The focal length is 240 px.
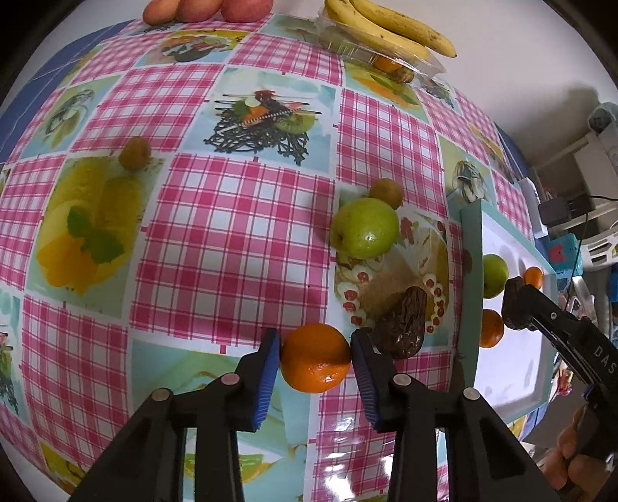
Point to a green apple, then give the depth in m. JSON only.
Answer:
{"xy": [365, 228], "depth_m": 0.128}

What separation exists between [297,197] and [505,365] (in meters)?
0.290

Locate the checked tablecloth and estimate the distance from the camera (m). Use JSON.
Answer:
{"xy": [232, 239], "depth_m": 0.135}

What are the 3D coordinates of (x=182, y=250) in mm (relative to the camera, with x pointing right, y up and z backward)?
(-77, 13, -125)

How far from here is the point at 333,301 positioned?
0.147 m

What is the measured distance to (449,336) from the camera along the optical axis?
0.571 ft

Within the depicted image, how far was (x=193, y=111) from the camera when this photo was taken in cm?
14.1

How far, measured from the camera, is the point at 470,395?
6.1 cm

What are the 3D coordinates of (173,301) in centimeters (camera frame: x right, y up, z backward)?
(-7.9, -1.7, -11.8)

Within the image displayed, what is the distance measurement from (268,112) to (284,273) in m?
0.134

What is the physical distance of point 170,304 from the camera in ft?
0.382

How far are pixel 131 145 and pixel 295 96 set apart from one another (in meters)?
0.144

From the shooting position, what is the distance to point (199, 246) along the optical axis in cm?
12.8

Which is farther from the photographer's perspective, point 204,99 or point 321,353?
point 204,99

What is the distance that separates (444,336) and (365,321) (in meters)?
0.081

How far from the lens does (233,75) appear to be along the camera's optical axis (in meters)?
0.155

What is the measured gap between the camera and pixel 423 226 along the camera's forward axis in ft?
0.608

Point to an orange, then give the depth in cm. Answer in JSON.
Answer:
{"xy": [315, 357], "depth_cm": 10.6}

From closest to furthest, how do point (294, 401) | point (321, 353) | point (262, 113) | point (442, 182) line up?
point (321, 353)
point (294, 401)
point (262, 113)
point (442, 182)

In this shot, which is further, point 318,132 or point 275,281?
point 318,132
